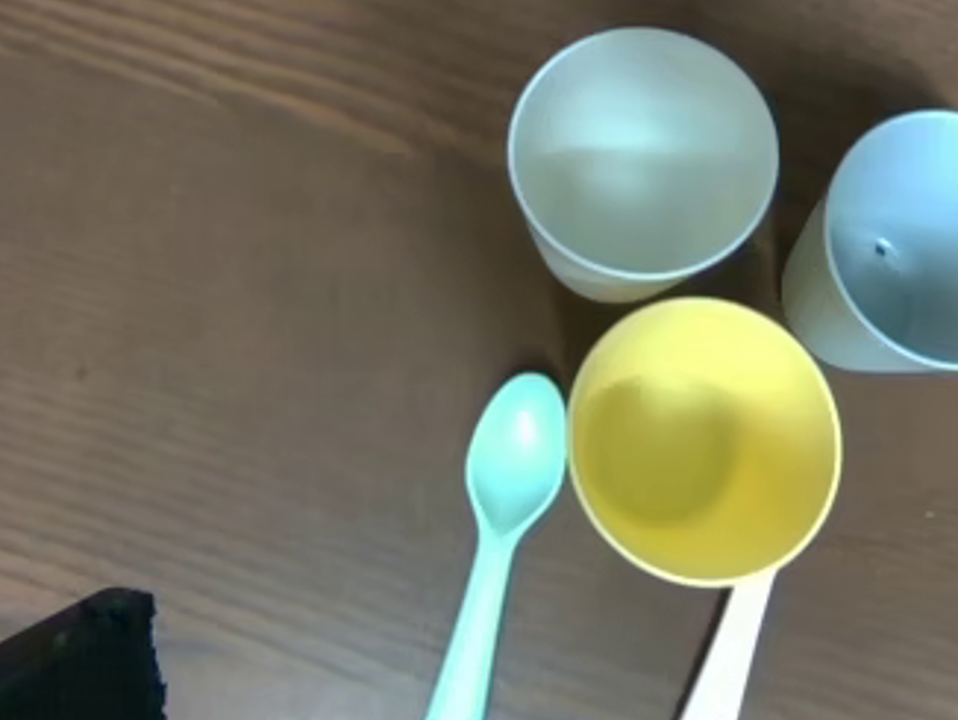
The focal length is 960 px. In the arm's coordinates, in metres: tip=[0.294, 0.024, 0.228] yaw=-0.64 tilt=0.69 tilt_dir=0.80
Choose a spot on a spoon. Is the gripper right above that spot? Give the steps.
Spoon: pixel (518, 448)
Spot straight below the gripper: (518, 564)
Error right in the picture ≈ -0.001 m
Error up in the picture ≈ 0.039 m
Picture right, in the arm's axes = (cos(yaw), sin(yaw)) = (cos(-0.64), sin(-0.64)) = (0.802, -0.597)
Picture up, in the arm's axes = (-sin(yaw), cos(yaw)) = (0.597, 0.802)
Move = error right × picture right + error up × picture up = -0.001 × (0.802, -0.597) + 0.039 × (0.597, 0.802) = (0.022, 0.032) m
Goal = tip + move = (0.294, 0.024) + (0.022, 0.032) = (0.316, 0.056) m
Distance to move = √(0.022² + 0.032²) = 0.039 m
Lined up (within 0.02 m)? 0.039 ≥ 0.02, so no
